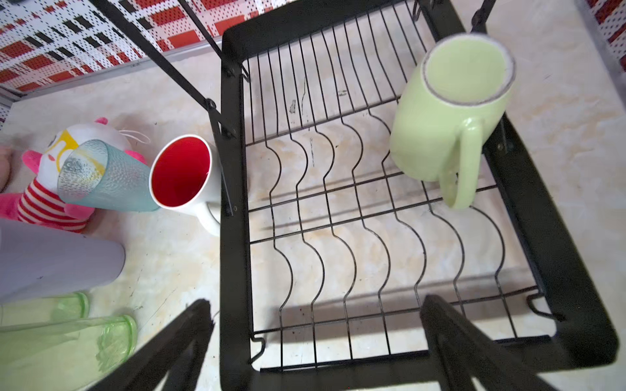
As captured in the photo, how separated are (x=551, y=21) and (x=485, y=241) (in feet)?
0.942

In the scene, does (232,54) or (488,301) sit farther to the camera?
(232,54)

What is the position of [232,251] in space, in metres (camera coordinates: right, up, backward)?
(-0.087, -0.058, -0.232)

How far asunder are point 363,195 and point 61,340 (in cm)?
35.8

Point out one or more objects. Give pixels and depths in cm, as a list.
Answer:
- pale-green mug [451, 111]: 15.1 cm
- black dish rack [542, 203]: 17.7 cm

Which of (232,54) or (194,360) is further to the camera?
(232,54)

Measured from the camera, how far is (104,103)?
45.6 cm

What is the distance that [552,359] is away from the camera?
0.552 ft

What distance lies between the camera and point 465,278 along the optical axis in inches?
8.64

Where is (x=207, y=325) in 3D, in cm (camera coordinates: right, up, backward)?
(-4.7, -5.4, -9.5)

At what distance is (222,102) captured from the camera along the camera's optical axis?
0.279 metres

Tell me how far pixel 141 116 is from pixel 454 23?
517 mm

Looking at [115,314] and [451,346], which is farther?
[115,314]

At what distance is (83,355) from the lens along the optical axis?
0.245 meters

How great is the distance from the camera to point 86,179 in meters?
0.292

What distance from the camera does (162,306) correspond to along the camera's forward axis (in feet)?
0.979

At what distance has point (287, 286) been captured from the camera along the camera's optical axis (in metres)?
0.260
